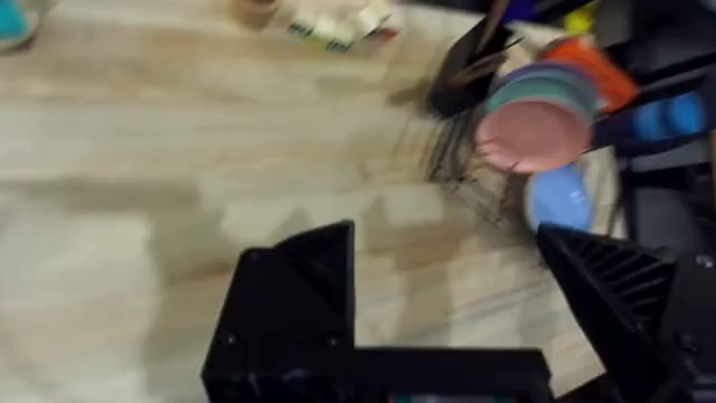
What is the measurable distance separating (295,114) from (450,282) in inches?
14.63

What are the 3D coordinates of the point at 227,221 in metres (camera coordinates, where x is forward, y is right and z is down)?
(0.519, -0.162, 0.020)

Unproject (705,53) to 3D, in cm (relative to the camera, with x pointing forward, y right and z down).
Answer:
(199.9, 171.9, -74.7)

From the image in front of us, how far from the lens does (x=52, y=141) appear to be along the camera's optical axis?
0.436 m

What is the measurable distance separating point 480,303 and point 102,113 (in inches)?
24.74

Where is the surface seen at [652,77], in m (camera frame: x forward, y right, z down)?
(2.058, 1.507, -0.646)

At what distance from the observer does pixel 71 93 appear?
45.0cm

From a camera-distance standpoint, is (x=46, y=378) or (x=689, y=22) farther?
(x=689, y=22)

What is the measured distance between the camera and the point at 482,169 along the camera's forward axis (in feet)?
2.460

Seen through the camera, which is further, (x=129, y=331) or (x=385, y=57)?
(x=385, y=57)

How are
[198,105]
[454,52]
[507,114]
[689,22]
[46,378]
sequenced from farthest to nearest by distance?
[689,22]
[507,114]
[454,52]
[198,105]
[46,378]

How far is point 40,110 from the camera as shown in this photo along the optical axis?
435mm

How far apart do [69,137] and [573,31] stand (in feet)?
6.709

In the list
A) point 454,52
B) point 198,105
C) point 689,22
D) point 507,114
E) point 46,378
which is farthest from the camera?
point 689,22

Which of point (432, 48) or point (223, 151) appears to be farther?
point (432, 48)

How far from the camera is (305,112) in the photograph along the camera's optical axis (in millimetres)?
589

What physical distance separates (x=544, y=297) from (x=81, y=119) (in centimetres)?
80.3

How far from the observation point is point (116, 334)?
17.71 inches

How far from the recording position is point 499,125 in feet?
2.321

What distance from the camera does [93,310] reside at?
44.1cm

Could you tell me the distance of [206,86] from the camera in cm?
52.3

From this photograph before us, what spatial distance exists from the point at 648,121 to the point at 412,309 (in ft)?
1.971

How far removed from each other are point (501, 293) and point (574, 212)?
23.3 centimetres
